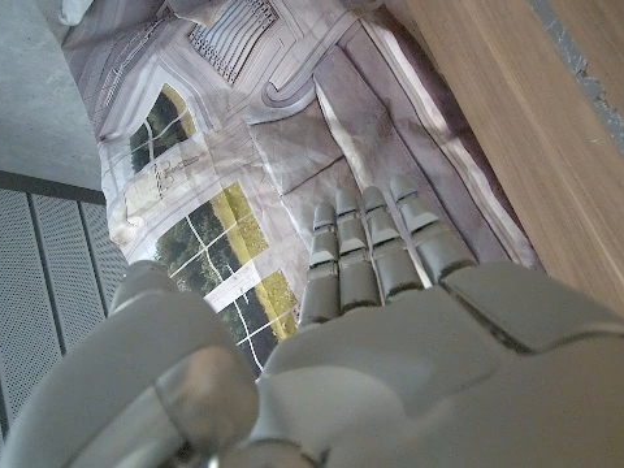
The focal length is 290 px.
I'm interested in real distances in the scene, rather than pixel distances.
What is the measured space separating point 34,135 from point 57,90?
0.832 feet

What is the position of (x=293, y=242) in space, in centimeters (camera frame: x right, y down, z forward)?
(-3.4, 1.5, 55.4)

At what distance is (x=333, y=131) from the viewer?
23.48 inches

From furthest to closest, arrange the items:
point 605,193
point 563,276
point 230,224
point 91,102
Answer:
point 91,102, point 230,224, point 563,276, point 605,193

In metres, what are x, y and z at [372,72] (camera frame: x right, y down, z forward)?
(0.120, -0.290, 0.569)

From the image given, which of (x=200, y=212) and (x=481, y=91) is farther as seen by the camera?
(x=200, y=212)

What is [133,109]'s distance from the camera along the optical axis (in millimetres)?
782

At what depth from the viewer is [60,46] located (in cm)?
90.6

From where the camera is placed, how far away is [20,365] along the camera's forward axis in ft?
3.532

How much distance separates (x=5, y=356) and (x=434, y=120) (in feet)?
4.907

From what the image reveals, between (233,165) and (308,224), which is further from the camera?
(233,165)

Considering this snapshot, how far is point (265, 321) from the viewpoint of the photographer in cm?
55.1

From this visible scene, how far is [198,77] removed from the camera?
2.326 feet

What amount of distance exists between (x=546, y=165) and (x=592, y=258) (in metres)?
0.107

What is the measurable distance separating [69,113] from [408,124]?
1269mm

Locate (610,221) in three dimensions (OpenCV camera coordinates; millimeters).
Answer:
(280, -11, 258)

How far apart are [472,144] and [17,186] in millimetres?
1715

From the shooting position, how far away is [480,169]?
1.619 ft

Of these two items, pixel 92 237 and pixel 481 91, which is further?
pixel 92 237

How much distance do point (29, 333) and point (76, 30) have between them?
0.984 m

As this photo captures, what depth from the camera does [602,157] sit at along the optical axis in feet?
0.784

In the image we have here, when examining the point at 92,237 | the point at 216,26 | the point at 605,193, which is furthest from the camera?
the point at 92,237

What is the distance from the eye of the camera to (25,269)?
1.208 metres
